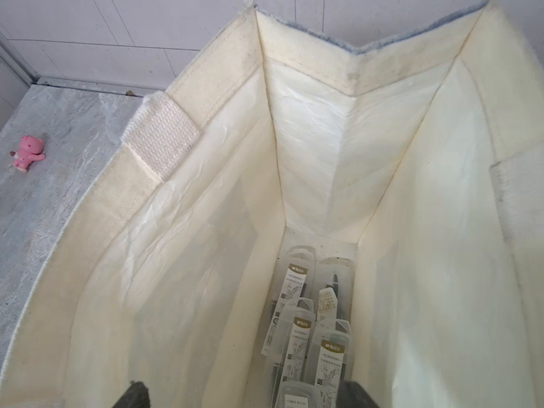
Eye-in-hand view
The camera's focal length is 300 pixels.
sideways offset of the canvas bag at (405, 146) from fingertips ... right: 0.13 m
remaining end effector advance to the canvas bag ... 0.18 m
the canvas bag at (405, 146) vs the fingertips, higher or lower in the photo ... higher
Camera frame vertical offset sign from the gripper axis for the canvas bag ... up
